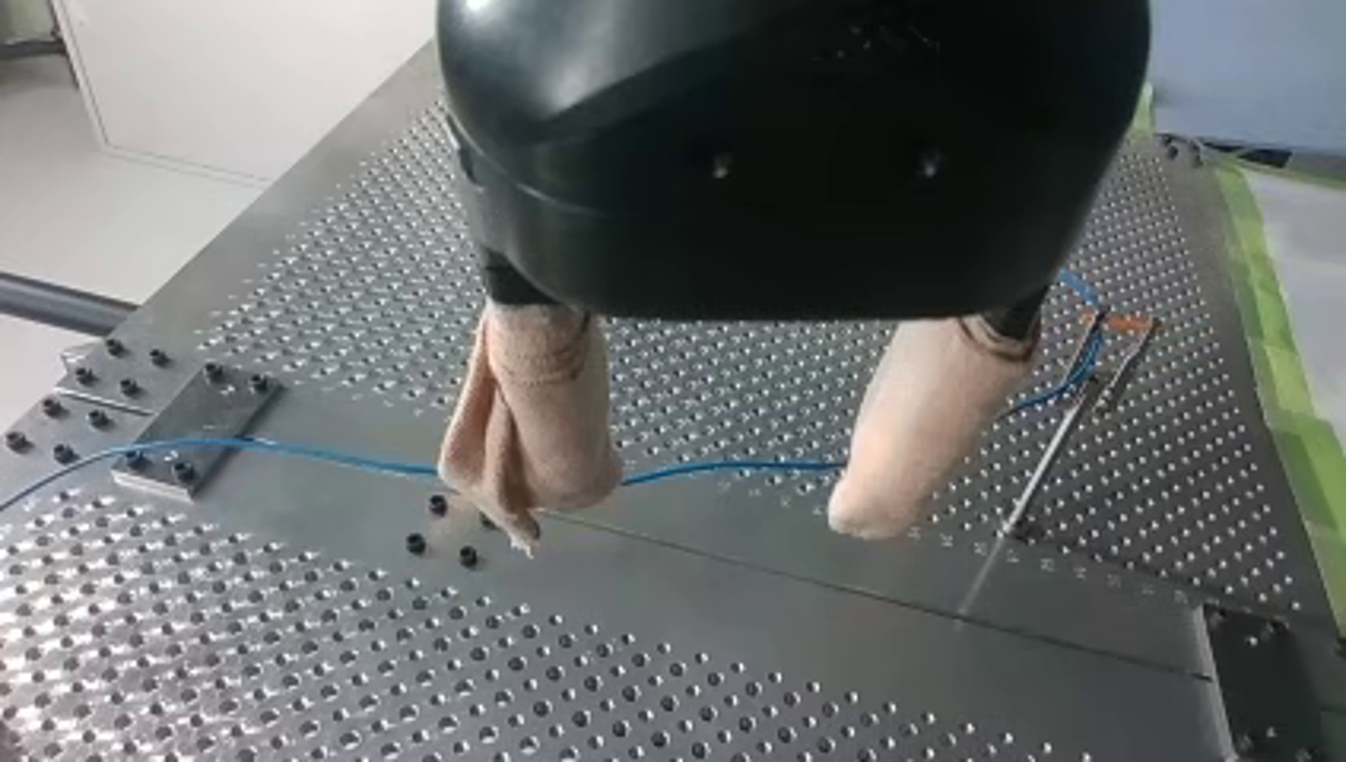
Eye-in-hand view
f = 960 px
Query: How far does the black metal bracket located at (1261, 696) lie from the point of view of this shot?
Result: 525 mm
